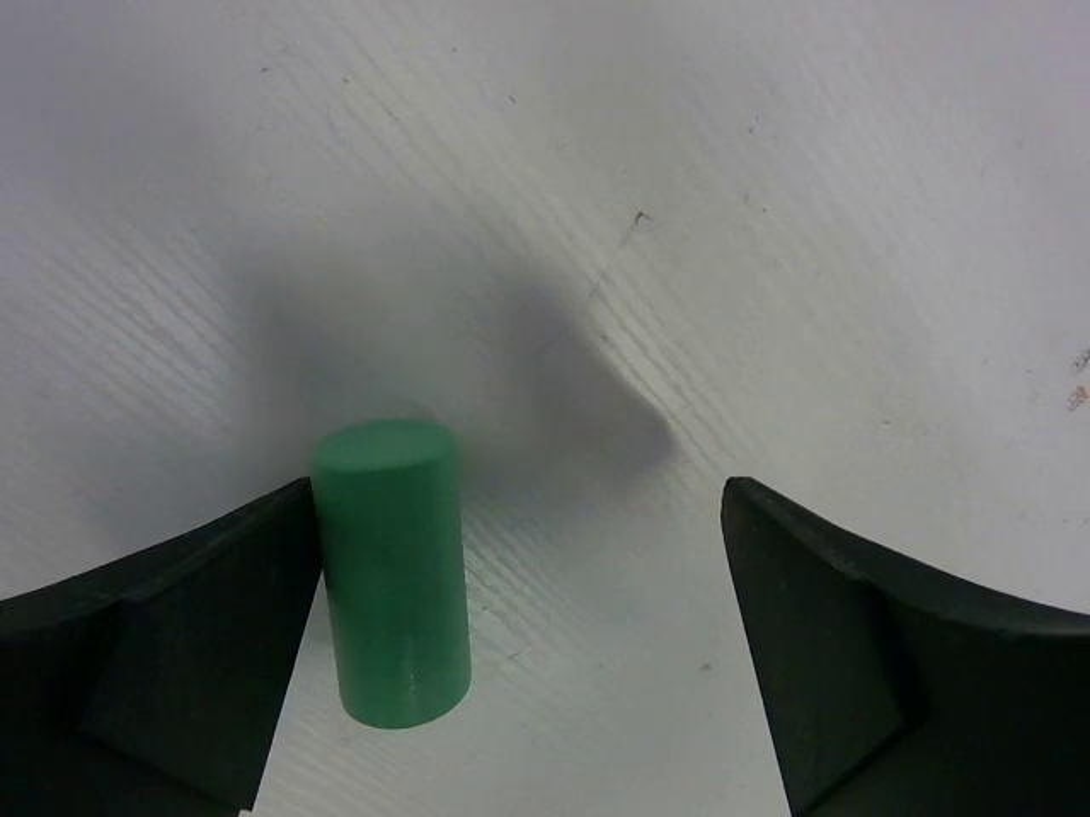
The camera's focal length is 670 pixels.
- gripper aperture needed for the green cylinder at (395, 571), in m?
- Probably around 0.028 m.
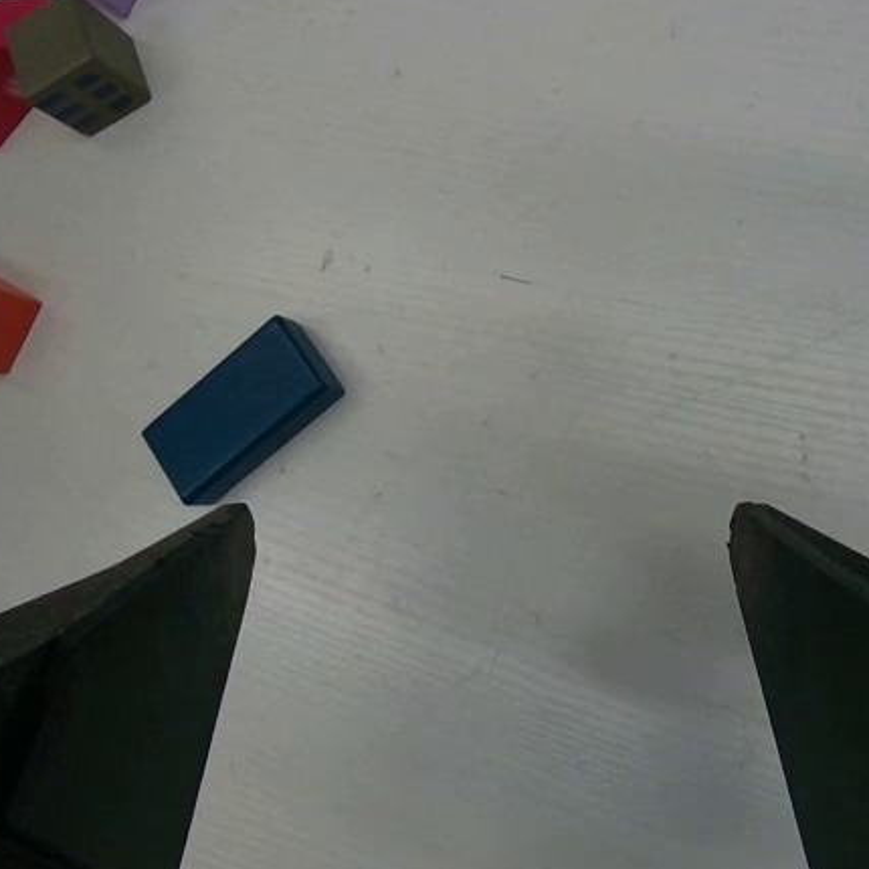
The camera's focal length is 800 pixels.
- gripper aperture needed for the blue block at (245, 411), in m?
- Probably around 0.031 m.
